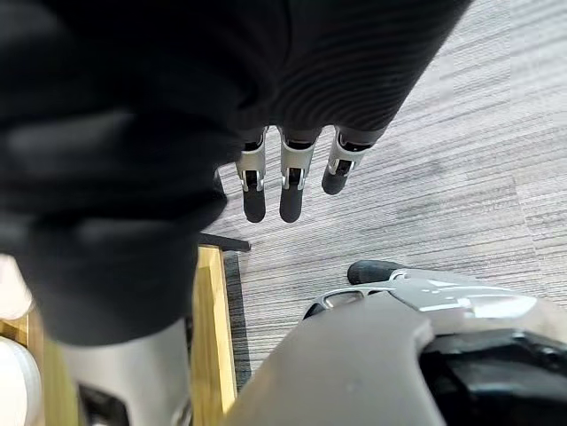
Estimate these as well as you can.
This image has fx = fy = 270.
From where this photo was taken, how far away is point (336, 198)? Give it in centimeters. It's 57.9cm away.
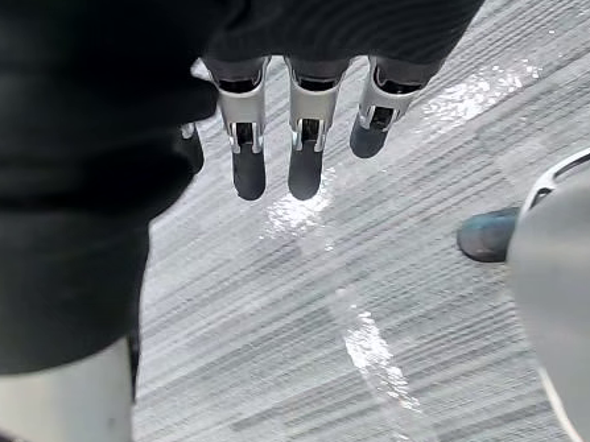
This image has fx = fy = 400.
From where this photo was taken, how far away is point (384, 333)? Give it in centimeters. It's 55.6cm away.
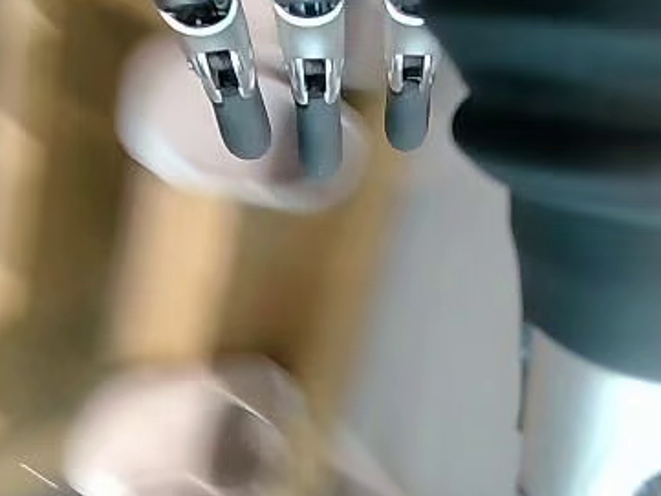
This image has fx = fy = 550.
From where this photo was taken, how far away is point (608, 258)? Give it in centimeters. It's 9.2cm away.
